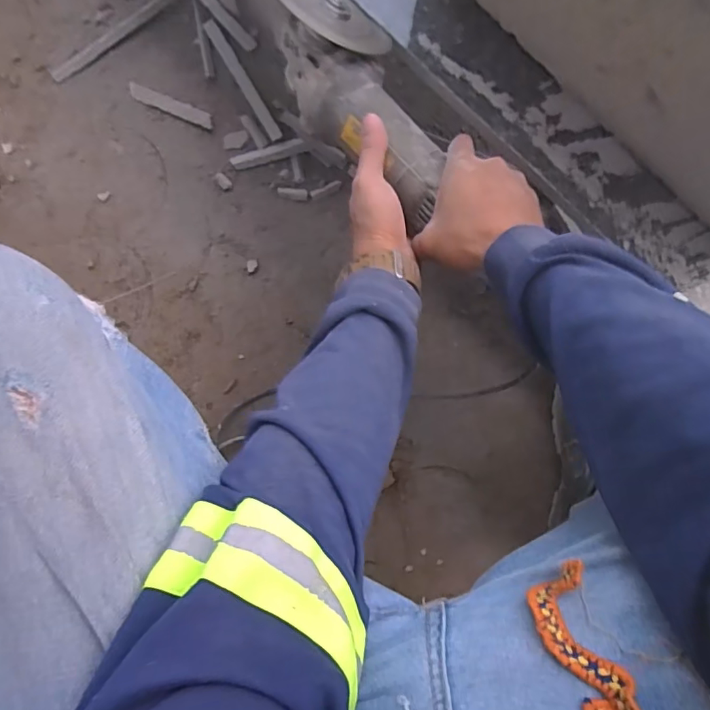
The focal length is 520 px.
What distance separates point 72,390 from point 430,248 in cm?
27.5

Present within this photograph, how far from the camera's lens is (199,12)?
0.76 m

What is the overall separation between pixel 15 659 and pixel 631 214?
0.51m

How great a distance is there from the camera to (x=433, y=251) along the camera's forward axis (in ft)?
1.34

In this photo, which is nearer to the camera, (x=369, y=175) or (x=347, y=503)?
(x=347, y=503)

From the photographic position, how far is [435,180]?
427mm

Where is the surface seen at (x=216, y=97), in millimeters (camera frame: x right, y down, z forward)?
(-184, -342, 745)

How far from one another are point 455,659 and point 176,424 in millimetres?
208

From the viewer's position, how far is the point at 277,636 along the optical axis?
0.692 ft

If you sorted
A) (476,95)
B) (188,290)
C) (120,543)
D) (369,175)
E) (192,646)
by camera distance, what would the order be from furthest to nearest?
(188,290)
(476,95)
(369,175)
(120,543)
(192,646)

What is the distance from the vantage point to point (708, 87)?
360mm

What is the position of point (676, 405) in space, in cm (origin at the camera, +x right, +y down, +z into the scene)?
(15.5, 2.5, 23.9)

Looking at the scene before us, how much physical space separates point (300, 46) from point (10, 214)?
0.50m

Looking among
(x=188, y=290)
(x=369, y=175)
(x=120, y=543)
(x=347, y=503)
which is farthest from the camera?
(x=188, y=290)

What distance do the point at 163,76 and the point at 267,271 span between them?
0.980 ft

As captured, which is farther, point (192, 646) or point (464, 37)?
point (464, 37)

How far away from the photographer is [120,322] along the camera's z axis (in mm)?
709

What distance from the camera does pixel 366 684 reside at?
10.35 inches

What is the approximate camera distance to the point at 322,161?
73.4 cm

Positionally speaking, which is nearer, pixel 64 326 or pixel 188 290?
pixel 64 326

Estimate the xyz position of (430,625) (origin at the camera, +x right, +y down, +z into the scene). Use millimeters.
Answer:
(44, 158, 284)

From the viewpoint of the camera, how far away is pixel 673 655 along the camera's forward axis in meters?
0.24

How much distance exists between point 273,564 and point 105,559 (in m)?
0.07
